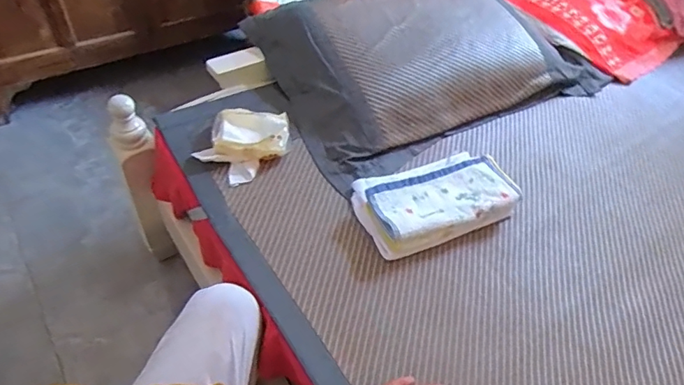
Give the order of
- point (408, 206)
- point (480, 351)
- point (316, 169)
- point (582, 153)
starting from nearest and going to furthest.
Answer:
1. point (480, 351)
2. point (408, 206)
3. point (316, 169)
4. point (582, 153)

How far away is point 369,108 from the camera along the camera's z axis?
2.893ft

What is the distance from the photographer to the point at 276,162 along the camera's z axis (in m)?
0.86

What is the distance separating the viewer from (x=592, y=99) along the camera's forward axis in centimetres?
107.0

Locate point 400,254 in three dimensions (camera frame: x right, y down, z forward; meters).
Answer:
(0.090, 0.095, 0.746)

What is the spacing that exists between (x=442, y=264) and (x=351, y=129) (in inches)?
11.43

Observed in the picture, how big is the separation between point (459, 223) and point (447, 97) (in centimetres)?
29.3

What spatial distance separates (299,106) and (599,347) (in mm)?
644

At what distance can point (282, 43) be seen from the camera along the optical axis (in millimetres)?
981

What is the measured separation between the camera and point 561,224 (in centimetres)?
84.0

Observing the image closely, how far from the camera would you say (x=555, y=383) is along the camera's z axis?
646 millimetres

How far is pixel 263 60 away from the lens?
99.1 cm

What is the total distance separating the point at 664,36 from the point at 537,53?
19.53 inches

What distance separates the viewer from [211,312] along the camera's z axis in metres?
0.65

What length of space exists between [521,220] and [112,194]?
1.10m

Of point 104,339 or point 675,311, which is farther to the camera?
point 104,339

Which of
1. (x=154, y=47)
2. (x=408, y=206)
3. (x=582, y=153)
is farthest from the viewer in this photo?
(x=154, y=47)

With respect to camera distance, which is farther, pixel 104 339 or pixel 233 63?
pixel 104 339

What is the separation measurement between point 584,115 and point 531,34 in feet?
0.69

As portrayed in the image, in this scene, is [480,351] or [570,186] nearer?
[480,351]

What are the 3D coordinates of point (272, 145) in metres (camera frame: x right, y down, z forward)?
(-0.119, -0.081, 0.827)

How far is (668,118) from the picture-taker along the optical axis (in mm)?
1048

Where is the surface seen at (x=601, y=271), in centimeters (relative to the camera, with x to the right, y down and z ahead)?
(41.9, 12.8, 78.0)
